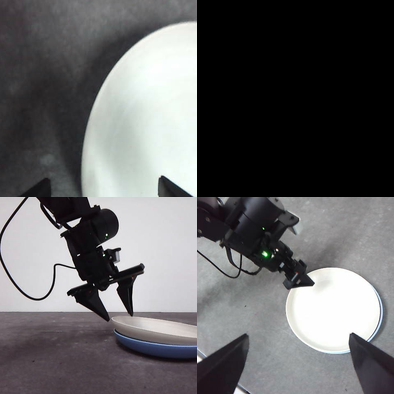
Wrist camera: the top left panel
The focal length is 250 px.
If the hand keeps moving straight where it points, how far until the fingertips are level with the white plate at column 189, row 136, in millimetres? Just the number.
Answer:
73
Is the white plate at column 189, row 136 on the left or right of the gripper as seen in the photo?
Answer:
right
